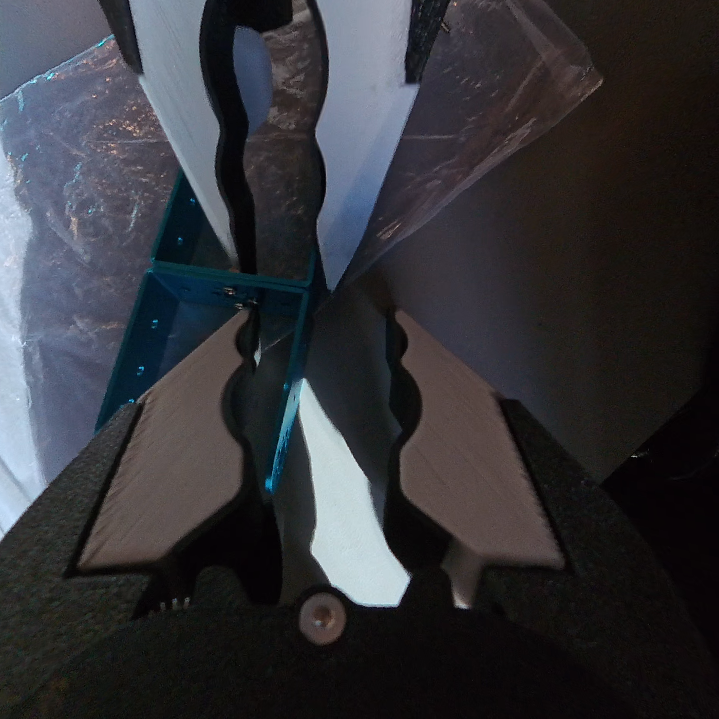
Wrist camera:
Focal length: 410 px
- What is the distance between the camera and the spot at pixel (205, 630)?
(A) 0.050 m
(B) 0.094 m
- A
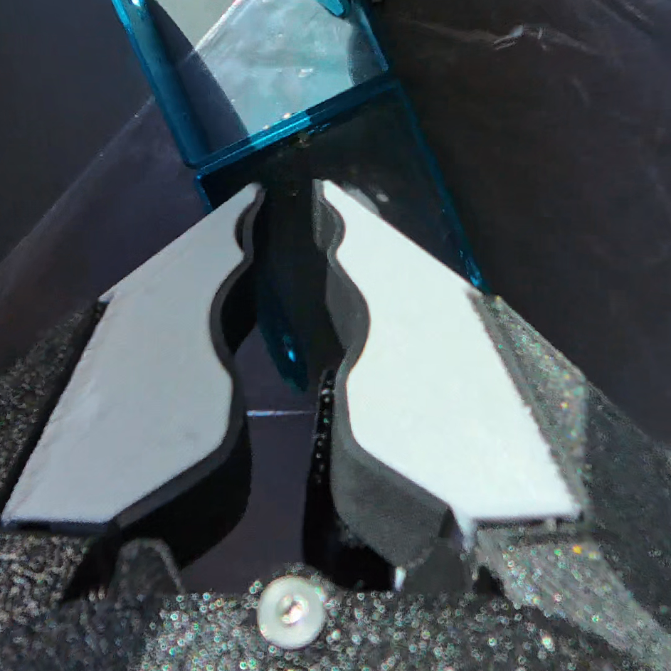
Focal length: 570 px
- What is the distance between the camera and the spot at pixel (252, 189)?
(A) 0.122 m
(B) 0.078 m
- A
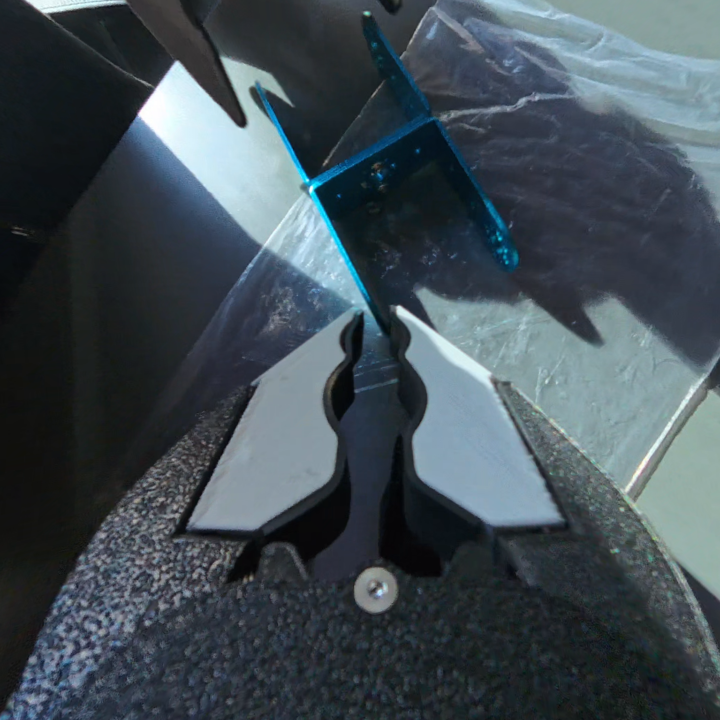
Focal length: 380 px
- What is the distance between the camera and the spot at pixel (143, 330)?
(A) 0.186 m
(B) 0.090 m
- A
